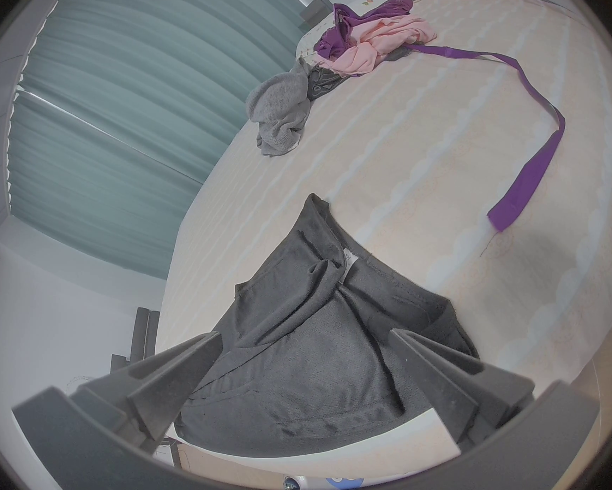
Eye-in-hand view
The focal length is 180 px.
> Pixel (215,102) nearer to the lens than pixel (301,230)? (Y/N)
N.
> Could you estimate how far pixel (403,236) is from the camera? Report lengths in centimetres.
Around 14.4 cm.
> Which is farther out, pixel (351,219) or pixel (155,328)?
Pixel (155,328).
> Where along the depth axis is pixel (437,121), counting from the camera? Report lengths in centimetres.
Around 14.9 cm.
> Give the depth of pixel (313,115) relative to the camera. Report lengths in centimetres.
Around 35.1 cm.
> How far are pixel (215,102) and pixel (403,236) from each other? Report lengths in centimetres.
Around 162.7 cm.
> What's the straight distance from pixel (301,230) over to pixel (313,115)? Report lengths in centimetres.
Around 30.0 cm.
